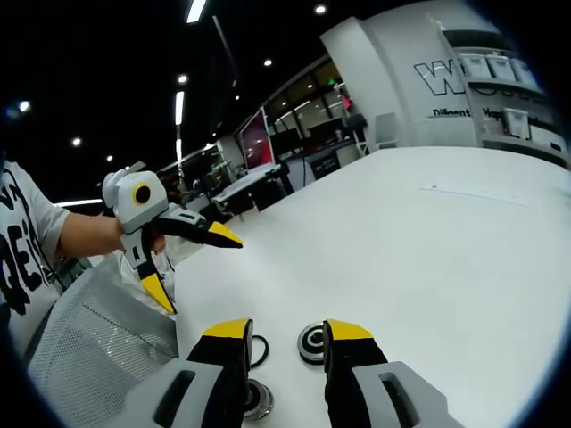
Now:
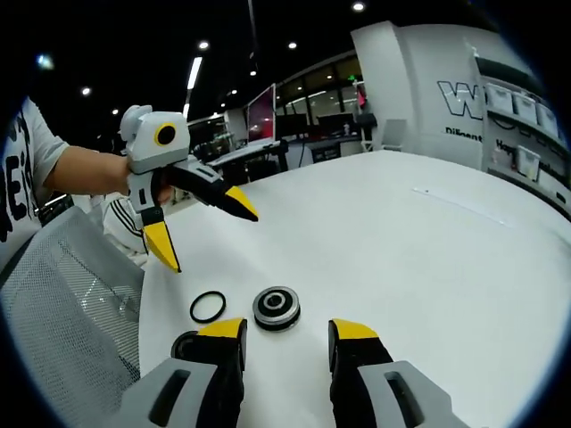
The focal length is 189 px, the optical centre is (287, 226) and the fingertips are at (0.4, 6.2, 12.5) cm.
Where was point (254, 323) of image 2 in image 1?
[300, 358]
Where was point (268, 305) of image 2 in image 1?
[312, 342]
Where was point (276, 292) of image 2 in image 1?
[317, 328]
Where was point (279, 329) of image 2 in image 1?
[322, 363]
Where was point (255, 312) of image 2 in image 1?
[300, 349]
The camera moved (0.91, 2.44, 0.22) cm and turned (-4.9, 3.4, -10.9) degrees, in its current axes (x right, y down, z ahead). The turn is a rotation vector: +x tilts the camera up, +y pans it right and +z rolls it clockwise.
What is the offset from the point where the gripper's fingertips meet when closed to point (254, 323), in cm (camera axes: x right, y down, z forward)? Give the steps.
Match in image 1: (300, 358)
Lens distortion: too large to triangulate
Depth ≈ 16.0 cm
Right of the camera ≈ -3.1 cm
Down from the camera ≈ 9.1 cm
Offset = (right, down, depth) - fingertips = (-3.1, 9.1, 16.0) - (0.4, 6.2, 12.5) = (-3.5, 2.9, 3.5) cm
Between the fingers? no
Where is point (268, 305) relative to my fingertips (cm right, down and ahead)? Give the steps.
Match in image 1: (312, 342)
Lens distortion: too large to triangulate
Depth ≈ 15.2 cm
Right of the camera ≈ -1.6 cm
Down from the camera ≈ 6.7 cm
Offset = (right, down, depth) - fingertips = (-1.6, 6.7, 15.2) - (0.4, 6.2, 12.5) = (-2.0, 0.5, 2.7) cm
Between the fingers? no
